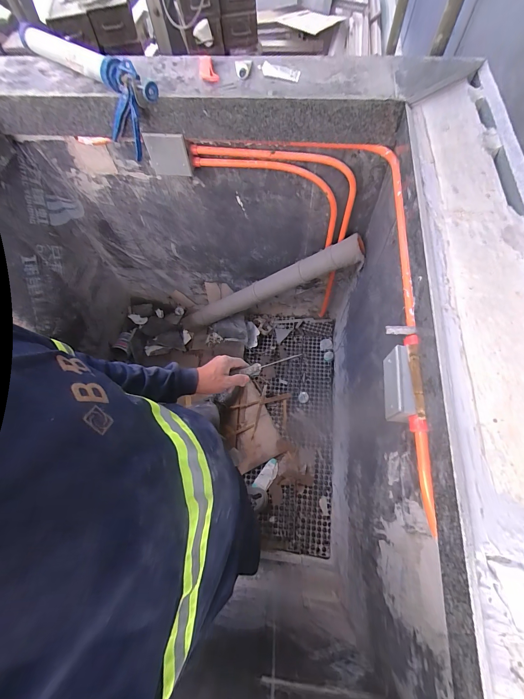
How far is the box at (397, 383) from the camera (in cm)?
50.7
